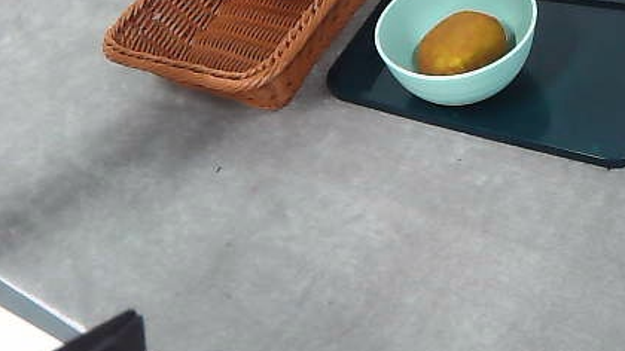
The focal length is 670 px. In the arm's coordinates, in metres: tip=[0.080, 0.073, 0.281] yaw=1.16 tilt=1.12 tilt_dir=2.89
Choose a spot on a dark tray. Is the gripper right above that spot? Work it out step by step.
Dark tray: pixel (601, 82)
Going straight down, the gripper lands: below the picture
Gap right in the picture ≈ 0.085 m
Gap up in the picture ≈ 0.317 m
Picture right, in the arm's axes = (cos(yaw), sin(yaw)) = (cos(1.16), sin(1.16)) = (0.399, 0.917)
Picture up, in the arm's axes = (-sin(yaw), cos(yaw)) = (-0.917, 0.399)
Move = gap right × picture right + gap up × picture up = 0.085 × (0.399, 0.917) + 0.317 × (-0.917, 0.399) = (-0.257, 0.204) m
New position = tip + move = (0.080, 0.073) + (-0.257, 0.204) = (-0.177, 0.277) m
Length of the move = √((-0.257)² + 0.204²) = 0.328 m
Lined up (within 0.02 m)? 0.328 ≥ 0.02, so no
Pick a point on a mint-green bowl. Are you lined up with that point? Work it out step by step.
Mint-green bowl: pixel (417, 60)
Going straight down, the gripper lands: below the picture
Gap right in the picture ≈ -0.046 m
Gap up in the picture ≈ 0.349 m
Picture right, in the arm's axes = (cos(yaw), sin(yaw)) = (cos(1.16), sin(1.16)) = (0.399, 0.917)
Picture up, in the arm's axes = (-sin(yaw), cos(yaw)) = (-0.917, 0.399)
Move = gap right × picture right + gap up × picture up = -0.046 × (0.399, 0.917) + 0.349 × (-0.917, 0.399) = (-0.338, 0.097) m
New position = tip + move = (0.080, 0.073) + (-0.338, 0.097) = (-0.258, 0.170) m
Length of the move = √((-0.338)² + 0.097²) = 0.352 m
Lined up (within 0.02 m)? 0.352 ≥ 0.02, so no
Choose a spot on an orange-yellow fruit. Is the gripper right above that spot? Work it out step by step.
Orange-yellow fruit: pixel (462, 42)
Going straight down, the gripper lands: below the picture
Gap right in the picture ≈ -0.008 m
Gap up in the picture ≈ 0.338 m
Picture right, in the arm's axes = (cos(yaw), sin(yaw)) = (cos(1.16), sin(1.16)) = (0.399, 0.917)
Picture up, in the arm's axes = (-sin(yaw), cos(yaw)) = (-0.917, 0.399)
Move = gap right × picture right + gap up × picture up = -0.008 × (0.399, 0.917) + 0.338 × (-0.917, 0.399) = (-0.313, 0.128) m
New position = tip + move = (0.080, 0.073) + (-0.313, 0.128) = (-0.233, 0.201) m
Length of the move = √((-0.313)² + 0.128²) = 0.338 m
Lined up (within 0.02 m)? 0.338 ≥ 0.02, so no
